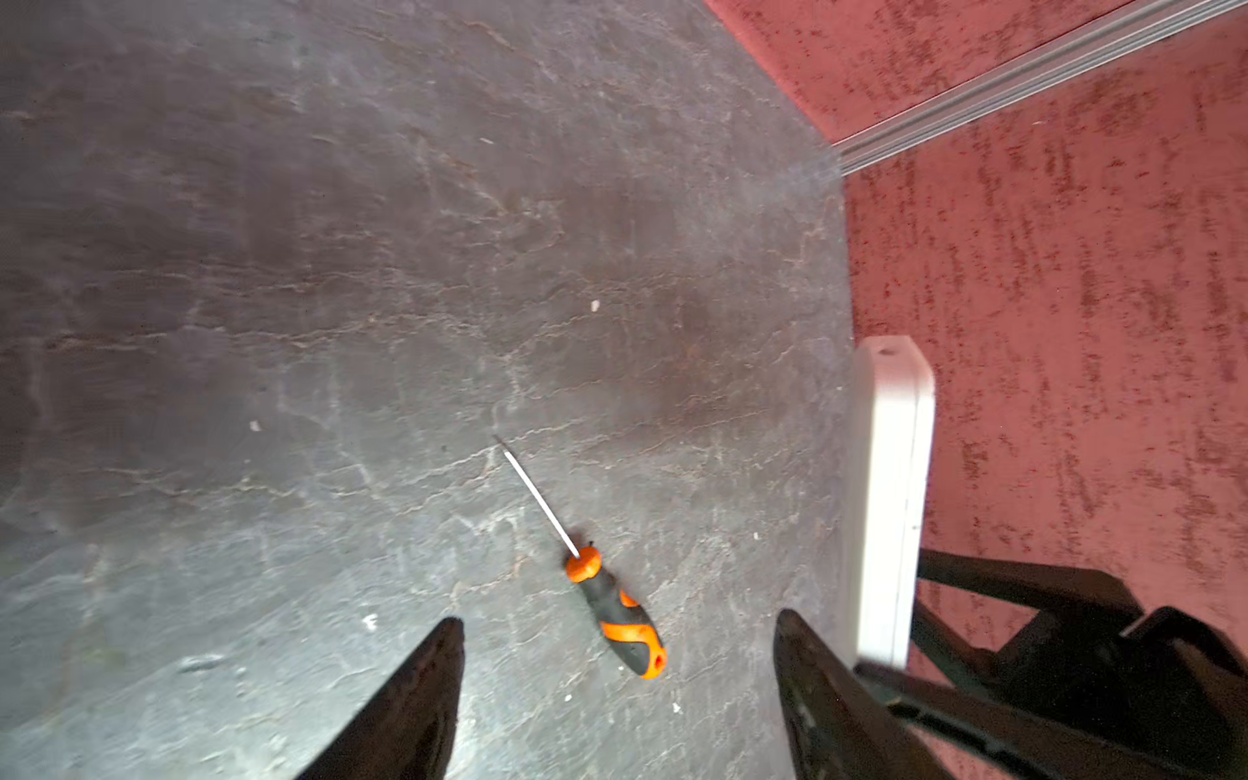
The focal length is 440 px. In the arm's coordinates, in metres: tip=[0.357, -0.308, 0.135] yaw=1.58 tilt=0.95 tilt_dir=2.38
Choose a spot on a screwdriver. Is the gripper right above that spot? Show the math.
Screwdriver: at (626, 624)
Spot straight below the gripper: (406, 557)
Offset right in the picture ≈ 0.107 m
Offset up in the picture ≈ -0.044 m
Picture right, in the arm's axes = (cos(yaw), sin(yaw)) = (cos(1.58), sin(1.58)) = (-0.009, 1.000)
Picture up, in the arm's axes = (-sin(yaw), cos(yaw)) = (-1.000, -0.009)
Move = offset right * picture right + offset up * picture up = 0.107 * (-0.009, 1.000) + (-0.044) * (-1.000, -0.009) = (0.043, 0.107) m
New position = tip + move = (0.357, -0.308) + (0.043, 0.107) = (0.400, -0.201) m
Length of the move = sqrt(0.043^2 + 0.107^2) = 0.115 m
Lined up (within 0.02 m)? 0.115 >= 0.02, so no
